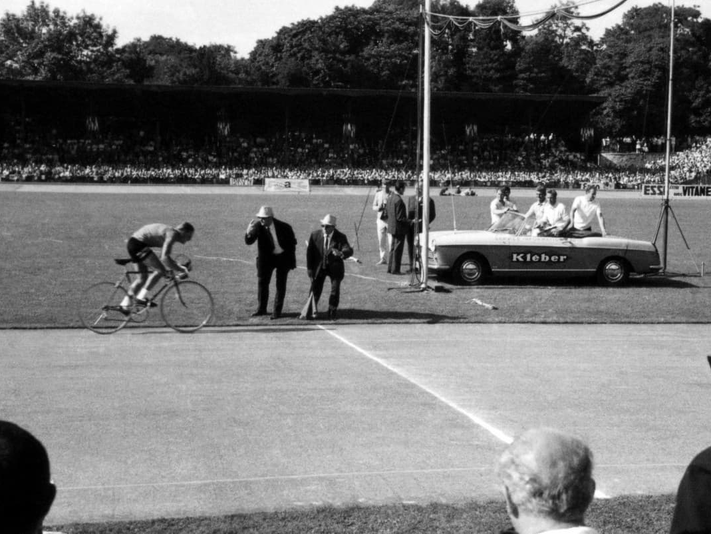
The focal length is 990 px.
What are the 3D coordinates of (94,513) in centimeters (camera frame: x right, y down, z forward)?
(-172, 162, 649)

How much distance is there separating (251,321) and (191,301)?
1429mm

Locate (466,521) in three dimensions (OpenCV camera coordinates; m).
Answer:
(0.71, 1.63, 6.35)

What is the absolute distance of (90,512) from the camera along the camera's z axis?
652 cm

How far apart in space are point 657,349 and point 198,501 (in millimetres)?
8490

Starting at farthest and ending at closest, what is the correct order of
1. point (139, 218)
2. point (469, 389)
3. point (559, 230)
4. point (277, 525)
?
point (139, 218)
point (559, 230)
point (469, 389)
point (277, 525)

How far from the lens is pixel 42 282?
19.6m

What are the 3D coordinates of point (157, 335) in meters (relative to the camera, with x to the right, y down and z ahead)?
(-2.86, 0.99, 14.23)

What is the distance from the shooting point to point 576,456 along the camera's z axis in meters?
2.89

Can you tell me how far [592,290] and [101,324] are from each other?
10119mm

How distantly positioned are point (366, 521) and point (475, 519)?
71cm

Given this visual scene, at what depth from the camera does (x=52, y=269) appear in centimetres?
2170

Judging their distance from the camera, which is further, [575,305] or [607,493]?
[575,305]

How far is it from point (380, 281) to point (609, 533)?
14786 millimetres

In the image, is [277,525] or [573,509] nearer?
[573,509]

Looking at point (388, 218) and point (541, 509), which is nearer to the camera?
point (541, 509)

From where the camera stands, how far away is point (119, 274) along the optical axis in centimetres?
2163

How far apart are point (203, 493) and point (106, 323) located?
26.0ft

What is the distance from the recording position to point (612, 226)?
125ft

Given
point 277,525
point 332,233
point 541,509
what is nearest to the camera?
point 541,509

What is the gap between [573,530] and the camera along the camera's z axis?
2.89m

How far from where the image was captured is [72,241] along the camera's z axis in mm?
28298

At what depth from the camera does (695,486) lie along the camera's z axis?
297 centimetres
